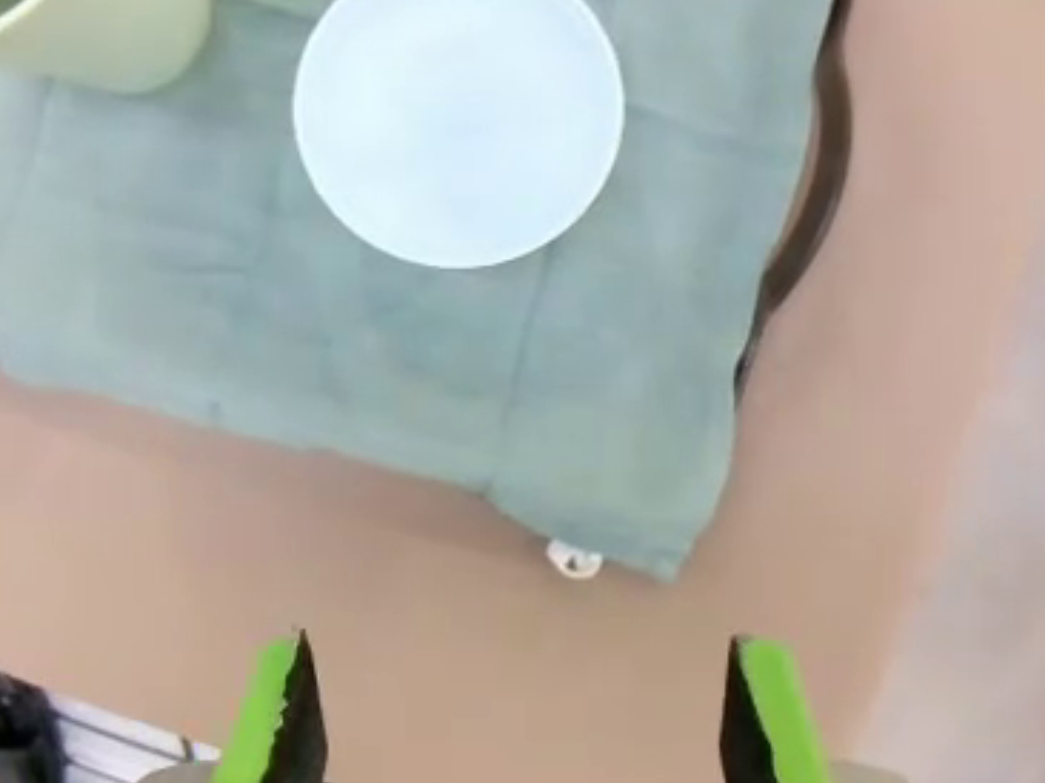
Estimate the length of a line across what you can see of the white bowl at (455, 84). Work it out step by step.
Physical size ≈ 11.4 cm
Edges: (295, 108), (623, 108)
Apparent size = 623 − 295 = 328 px
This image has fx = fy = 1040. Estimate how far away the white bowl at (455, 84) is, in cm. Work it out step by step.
Depth = focal length × physical size ÷ apparent size = 1040 × 11.4 ÷ 328 = 36.1 cm
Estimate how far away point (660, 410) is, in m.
0.40
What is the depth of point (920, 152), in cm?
41.1
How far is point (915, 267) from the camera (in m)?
0.42
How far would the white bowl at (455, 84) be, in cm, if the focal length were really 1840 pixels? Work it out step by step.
Depth = focal length × physical size ÷ apparent size = 1840 × 11.4 ÷ 328 = 64.0 cm
